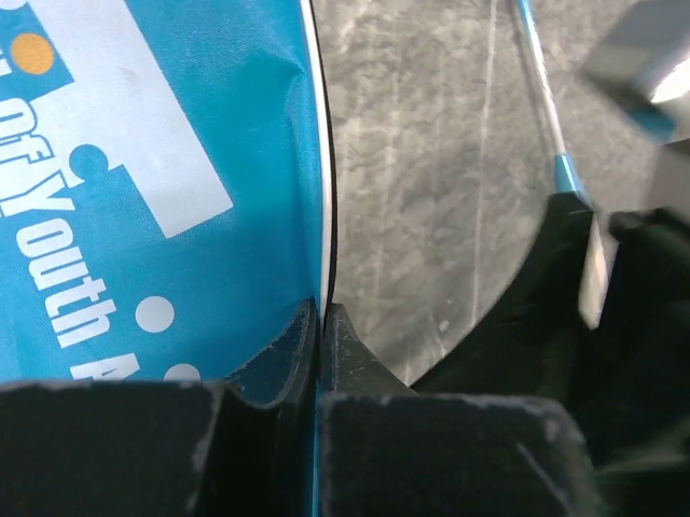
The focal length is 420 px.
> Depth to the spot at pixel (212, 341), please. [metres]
0.147 metres
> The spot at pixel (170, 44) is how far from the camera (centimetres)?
13.8 centimetres
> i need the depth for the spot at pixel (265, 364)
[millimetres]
89 millimetres
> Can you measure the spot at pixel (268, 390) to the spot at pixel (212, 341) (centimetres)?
8.0 centimetres
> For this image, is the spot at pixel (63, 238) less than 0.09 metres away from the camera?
no
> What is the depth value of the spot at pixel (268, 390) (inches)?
2.9 inches
